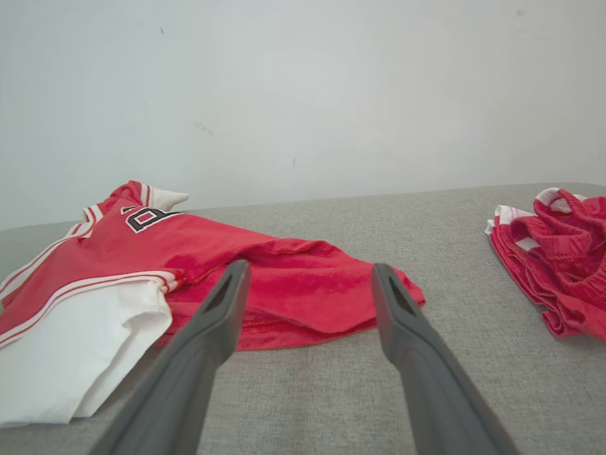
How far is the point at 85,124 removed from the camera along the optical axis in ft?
2.010

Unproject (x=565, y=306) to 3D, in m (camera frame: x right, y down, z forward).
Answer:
(0.154, 0.046, 0.172)

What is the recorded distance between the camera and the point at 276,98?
1.776ft

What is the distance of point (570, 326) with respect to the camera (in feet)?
0.563

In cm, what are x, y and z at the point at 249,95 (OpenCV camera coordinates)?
(-9.3, -23.1, 54.4)

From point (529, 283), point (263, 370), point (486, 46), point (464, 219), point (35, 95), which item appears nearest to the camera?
point (263, 370)

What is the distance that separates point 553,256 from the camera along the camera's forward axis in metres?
0.200

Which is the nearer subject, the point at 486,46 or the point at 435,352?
the point at 435,352

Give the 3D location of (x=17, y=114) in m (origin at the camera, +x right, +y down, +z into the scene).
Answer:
(-0.576, -0.228, 0.621)

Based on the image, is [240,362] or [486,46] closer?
[240,362]

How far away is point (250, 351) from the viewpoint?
0.667ft

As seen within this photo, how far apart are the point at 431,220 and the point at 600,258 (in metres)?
0.147

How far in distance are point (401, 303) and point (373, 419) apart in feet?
0.343

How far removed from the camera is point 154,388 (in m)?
0.063

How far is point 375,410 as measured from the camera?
164mm

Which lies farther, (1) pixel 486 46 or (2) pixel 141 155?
(2) pixel 141 155

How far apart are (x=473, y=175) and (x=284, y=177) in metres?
0.356

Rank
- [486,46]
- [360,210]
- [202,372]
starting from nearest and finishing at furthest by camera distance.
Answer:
[202,372]
[360,210]
[486,46]

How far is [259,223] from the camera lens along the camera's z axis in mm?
367

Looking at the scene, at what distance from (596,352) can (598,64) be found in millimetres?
516

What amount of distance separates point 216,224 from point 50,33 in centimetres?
55.1

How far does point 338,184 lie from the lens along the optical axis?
60.7 centimetres

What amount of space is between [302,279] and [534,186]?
0.353m
